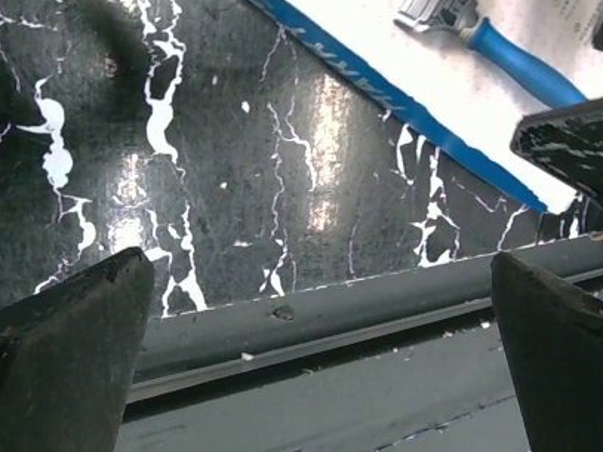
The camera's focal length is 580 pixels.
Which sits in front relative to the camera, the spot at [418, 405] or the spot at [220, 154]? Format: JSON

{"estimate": "spot at [220, 154]"}

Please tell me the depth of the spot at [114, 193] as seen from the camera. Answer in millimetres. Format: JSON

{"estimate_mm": 196}

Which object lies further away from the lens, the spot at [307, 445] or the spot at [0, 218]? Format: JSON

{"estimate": "spot at [307, 445]"}

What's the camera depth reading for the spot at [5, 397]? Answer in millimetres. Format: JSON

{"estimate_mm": 85}

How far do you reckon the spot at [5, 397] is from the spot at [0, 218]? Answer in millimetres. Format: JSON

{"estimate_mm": 114}

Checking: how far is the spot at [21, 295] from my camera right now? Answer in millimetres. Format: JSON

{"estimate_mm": 196}

